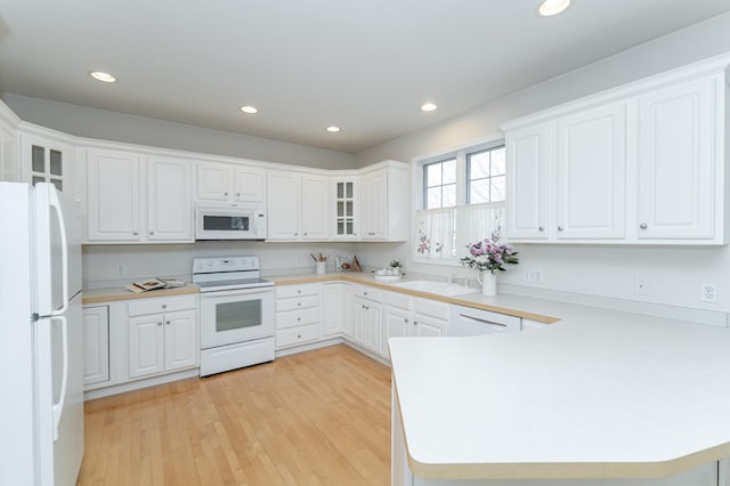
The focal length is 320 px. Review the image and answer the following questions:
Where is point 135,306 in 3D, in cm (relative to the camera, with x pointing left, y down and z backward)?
(209, 57, -288)

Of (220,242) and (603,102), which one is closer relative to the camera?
(603,102)

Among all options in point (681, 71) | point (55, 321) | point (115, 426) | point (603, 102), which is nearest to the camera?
point (55, 321)

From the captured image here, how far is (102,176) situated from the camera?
2.97 metres

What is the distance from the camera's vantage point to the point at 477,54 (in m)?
2.25

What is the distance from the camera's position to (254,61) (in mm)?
2338

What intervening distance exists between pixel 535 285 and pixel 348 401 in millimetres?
1867

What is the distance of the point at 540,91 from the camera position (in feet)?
8.75

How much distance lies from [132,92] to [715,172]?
4.17 m

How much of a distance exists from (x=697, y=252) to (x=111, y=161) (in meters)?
4.60

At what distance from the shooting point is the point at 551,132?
2.28 metres

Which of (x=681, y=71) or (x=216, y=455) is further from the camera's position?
(x=216, y=455)

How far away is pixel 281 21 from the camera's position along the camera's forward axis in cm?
190

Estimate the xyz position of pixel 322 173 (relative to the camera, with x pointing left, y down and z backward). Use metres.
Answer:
(0.58, -0.94, -4.31)

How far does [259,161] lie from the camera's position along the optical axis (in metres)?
3.93

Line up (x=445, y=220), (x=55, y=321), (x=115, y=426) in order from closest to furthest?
1. (x=55, y=321)
2. (x=115, y=426)
3. (x=445, y=220)

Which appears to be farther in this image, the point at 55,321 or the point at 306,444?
the point at 306,444

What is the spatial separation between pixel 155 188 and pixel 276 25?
86.2 inches

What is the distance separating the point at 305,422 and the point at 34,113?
12.1 feet

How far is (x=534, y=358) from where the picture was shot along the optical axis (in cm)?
122

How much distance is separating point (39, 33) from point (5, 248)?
5.49 feet

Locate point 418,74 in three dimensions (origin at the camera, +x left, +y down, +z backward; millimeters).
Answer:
(-424, -1344, -2539)

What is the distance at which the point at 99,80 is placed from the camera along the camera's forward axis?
262 cm
